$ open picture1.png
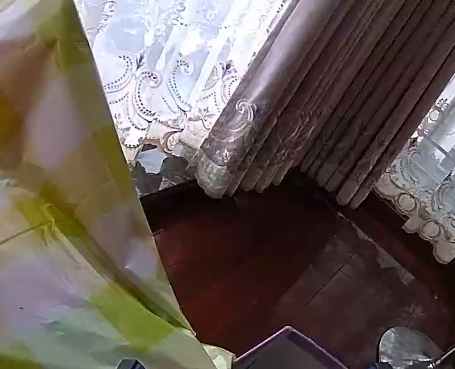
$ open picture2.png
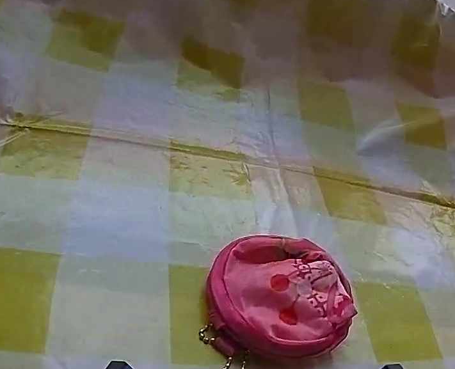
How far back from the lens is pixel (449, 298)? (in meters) 0.248
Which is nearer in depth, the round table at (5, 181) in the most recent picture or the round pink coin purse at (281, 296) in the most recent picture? round pink coin purse
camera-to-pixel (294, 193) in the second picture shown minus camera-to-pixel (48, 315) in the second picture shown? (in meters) 0.119
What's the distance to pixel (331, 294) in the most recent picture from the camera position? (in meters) 0.189
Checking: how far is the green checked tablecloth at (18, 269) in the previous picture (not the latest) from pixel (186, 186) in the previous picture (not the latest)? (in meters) 1.127
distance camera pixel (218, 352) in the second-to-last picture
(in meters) 0.296
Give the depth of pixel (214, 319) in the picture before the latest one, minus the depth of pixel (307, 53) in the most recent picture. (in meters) 0.716
